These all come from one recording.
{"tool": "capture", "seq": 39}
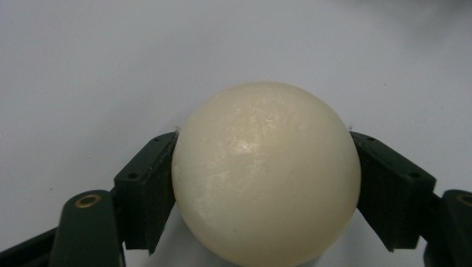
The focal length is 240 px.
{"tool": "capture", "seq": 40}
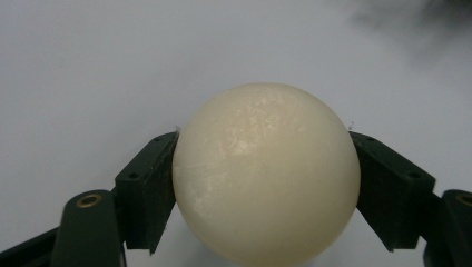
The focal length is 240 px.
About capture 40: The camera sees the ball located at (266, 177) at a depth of 70 mm.
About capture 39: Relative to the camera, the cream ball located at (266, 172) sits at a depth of 69 mm.
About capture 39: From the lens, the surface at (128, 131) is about 121 mm away.
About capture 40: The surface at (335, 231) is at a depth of 73 mm.
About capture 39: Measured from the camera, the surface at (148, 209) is 68 mm away.
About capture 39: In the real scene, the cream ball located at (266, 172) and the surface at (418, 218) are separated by 44 mm, point to point.
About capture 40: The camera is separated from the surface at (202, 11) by 214 mm.
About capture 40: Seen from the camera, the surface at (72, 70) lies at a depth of 186 mm.
